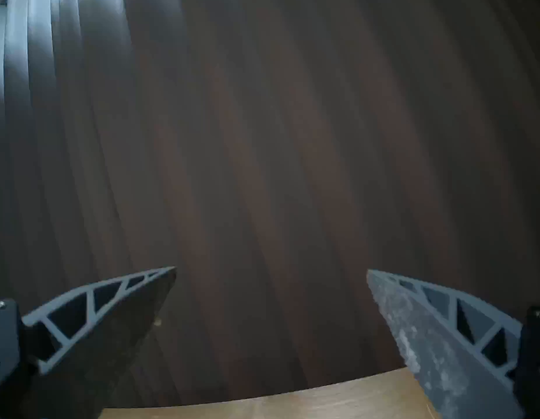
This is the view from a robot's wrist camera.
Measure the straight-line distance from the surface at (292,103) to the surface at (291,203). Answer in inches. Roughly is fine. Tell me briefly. Measured in 3D, the distance from the surface at (292,103) to the surface at (291,203) is 12in.
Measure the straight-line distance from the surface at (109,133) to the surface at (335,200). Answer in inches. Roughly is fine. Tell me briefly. Measured in 3D, the distance from the surface at (109,133) to the surface at (335,200) is 34in.
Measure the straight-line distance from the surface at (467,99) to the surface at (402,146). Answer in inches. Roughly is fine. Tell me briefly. Measured in 3D, the distance from the surface at (467,99) to the surface at (402,146) is 9in.
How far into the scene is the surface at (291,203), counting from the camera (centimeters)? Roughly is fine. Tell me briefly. The z-distance from the camera to the surface at (291,203) is 83cm.
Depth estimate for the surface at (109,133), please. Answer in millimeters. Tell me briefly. The surface at (109,133) lies at roughly 1007mm from the camera.
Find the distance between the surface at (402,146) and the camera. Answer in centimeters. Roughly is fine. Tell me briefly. The surface at (402,146) is at a depth of 74cm.
